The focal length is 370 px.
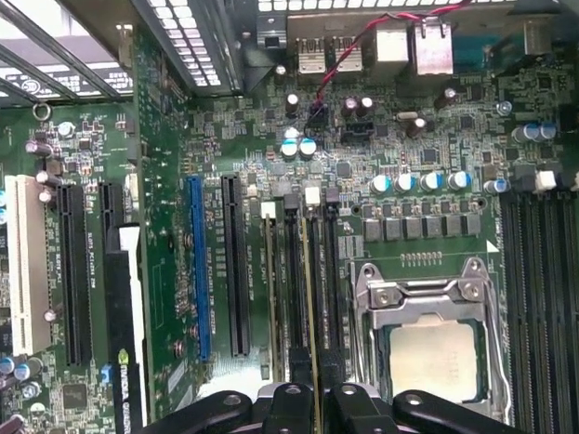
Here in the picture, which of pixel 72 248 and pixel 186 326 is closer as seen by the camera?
pixel 186 326

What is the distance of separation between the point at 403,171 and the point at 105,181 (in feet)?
0.494

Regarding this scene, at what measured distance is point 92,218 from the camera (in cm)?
18.9

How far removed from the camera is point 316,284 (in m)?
0.185

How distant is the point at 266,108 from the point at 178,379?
0.440 feet

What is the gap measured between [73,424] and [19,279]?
0.080 m

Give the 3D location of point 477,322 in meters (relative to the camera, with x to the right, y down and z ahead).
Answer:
(0.096, 0.054, 0.185)

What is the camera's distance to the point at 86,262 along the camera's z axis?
187mm

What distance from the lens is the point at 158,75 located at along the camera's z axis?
0.457 ft

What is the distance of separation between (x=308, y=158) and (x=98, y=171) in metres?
0.108

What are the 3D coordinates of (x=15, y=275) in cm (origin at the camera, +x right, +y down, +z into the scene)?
(-13.0, 2.8, 17.3)

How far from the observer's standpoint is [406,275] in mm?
189

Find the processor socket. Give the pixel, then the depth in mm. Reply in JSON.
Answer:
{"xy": [431, 352], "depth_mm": 182}

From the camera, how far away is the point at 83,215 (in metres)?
0.188

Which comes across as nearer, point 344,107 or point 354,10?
point 354,10

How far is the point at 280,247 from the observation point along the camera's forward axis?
189 millimetres

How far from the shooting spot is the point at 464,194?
0.630 ft

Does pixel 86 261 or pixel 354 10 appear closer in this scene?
pixel 354 10
